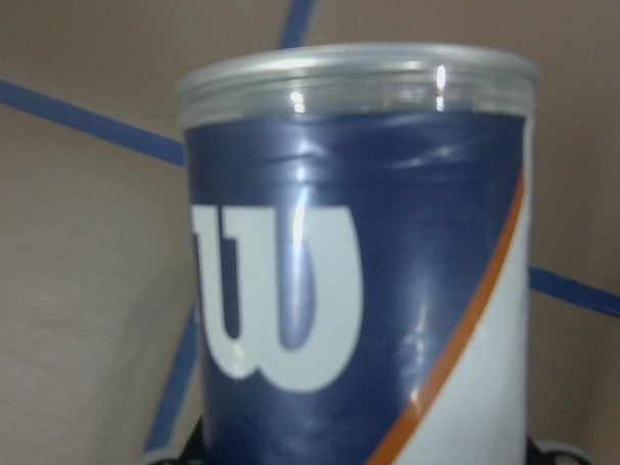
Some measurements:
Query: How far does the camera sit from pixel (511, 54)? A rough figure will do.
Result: 20 centimetres.
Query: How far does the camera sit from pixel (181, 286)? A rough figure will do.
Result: 21 centimetres.
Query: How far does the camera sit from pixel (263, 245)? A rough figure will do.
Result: 8 centimetres.
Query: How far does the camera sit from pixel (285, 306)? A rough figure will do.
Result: 8 centimetres.
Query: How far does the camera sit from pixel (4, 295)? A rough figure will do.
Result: 21 centimetres.
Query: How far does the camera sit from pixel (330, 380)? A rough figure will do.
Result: 8 centimetres.
